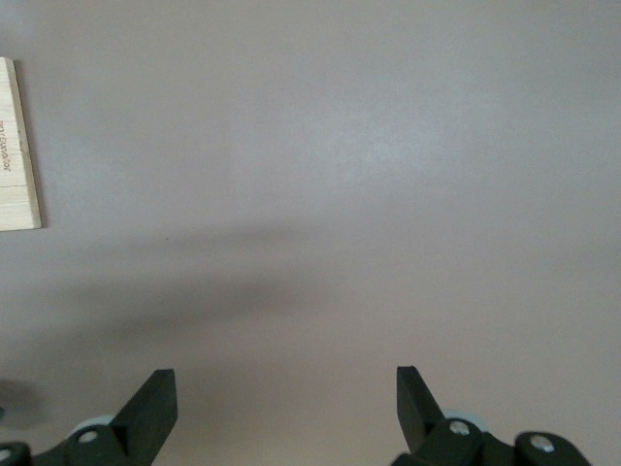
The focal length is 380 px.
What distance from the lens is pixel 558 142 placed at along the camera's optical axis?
0.54 m

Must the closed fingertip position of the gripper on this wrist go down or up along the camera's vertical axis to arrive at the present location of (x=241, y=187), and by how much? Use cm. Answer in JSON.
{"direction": "up", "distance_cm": 12.8}

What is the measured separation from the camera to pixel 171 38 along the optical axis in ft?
1.71

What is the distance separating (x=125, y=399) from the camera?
1.939 ft

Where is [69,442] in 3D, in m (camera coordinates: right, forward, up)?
(-0.066, 0.101, -0.056)

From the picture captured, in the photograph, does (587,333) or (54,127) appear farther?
(587,333)

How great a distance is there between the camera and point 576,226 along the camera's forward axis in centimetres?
55.3

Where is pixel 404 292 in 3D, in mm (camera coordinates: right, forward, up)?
(138, 567, -88)

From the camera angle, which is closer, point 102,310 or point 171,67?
point 171,67

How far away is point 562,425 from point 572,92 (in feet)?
1.68

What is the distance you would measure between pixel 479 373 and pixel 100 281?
0.60 meters

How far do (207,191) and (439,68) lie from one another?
374mm

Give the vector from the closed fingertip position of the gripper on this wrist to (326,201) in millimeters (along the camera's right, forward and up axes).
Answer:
(31, 385, 108)

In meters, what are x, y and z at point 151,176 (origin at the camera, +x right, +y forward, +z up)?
(-0.235, 0.546, 0.085)

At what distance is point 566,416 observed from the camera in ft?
1.94

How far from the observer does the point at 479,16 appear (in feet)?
1.69

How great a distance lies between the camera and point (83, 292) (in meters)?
0.57

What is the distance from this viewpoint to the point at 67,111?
53.4cm

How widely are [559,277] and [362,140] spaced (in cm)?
36.3

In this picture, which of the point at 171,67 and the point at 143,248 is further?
the point at 143,248

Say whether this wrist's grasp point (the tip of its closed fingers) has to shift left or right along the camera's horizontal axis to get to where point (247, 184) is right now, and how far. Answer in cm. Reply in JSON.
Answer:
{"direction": "left", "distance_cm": 8.3}

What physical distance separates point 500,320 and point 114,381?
1.994 ft

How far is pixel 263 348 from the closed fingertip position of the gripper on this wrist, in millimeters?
436

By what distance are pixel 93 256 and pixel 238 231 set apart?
0.22 m

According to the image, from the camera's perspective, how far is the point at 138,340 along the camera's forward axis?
22.77 inches
